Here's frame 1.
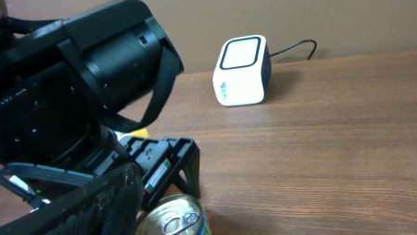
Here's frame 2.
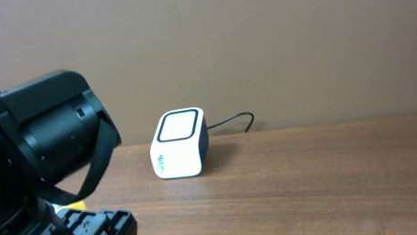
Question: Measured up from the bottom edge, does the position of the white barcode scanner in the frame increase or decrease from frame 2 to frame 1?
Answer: increase

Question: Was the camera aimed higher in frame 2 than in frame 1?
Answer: yes

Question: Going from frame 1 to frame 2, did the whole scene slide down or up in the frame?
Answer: down

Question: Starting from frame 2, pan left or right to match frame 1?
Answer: left

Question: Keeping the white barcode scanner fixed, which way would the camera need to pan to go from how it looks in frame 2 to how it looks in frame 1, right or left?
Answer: left

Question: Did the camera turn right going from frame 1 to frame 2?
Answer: yes

